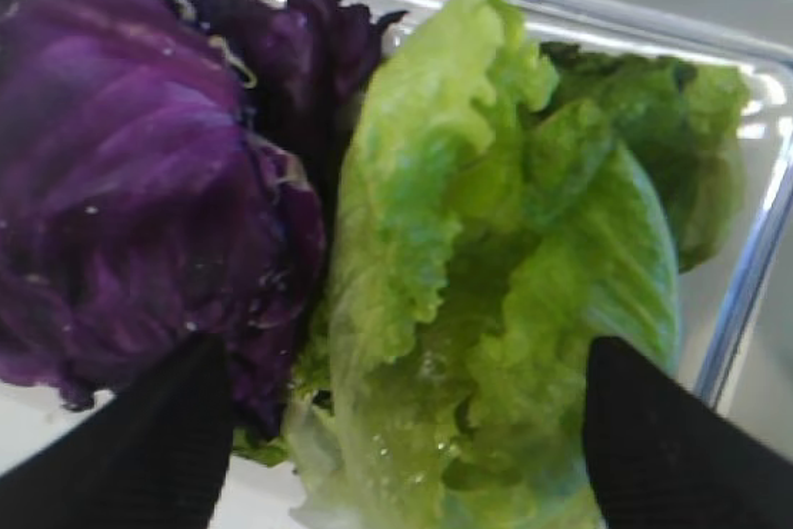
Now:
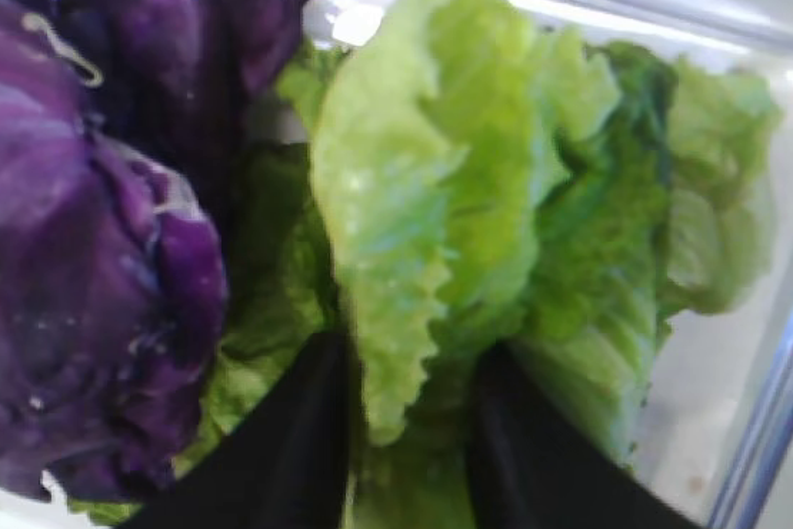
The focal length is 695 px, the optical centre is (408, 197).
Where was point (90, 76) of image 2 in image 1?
[248, 80]
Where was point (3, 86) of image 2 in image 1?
[183, 90]
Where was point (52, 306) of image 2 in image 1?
[208, 250]
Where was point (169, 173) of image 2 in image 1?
[288, 155]
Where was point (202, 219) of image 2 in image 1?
[309, 189]
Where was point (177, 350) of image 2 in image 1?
[290, 290]
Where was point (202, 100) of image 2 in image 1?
[310, 104]
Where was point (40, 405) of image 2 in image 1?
[193, 328]
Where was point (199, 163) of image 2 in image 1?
[307, 151]
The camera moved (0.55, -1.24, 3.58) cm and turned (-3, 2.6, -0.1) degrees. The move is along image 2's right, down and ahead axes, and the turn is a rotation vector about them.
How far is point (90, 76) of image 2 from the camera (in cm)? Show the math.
Same point in image 1: (248, 80)
Lens distortion: small
Without the rotation = (248, 80) rotated by (3, -2.6, 0.1) degrees = (213, 40)
Shift in x = 213 - 90 = 123 px
Pixels from centre = 213 - 408 = -195 px
Depth = (focal length * move right - pixels from centre * move ahead) / shift = (695 * 0.55 - (-195) * 3.58) / 123 = (382.25 - (-698.1)) / 123 = 1080.35 / 123 = 8.8 cm
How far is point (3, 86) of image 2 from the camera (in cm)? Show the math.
Same point in image 1: (183, 90)
Lens distortion: small
Without the rotation = (183, 90) rotated by (3, -2.6, 0.1) degrees = (145, 50)
Shift in x = 145 - 3 = 142 px
Pixels from centre = 145 - 408 = -263 px
Depth = (focal length * move right - pixels from centre * move ahead) / shift = (695 * 0.55 - (-263) * 3.58) / 142 = (382.25 - (-941.54)) / 142 = 1323.79 / 142 = 9.3 cm
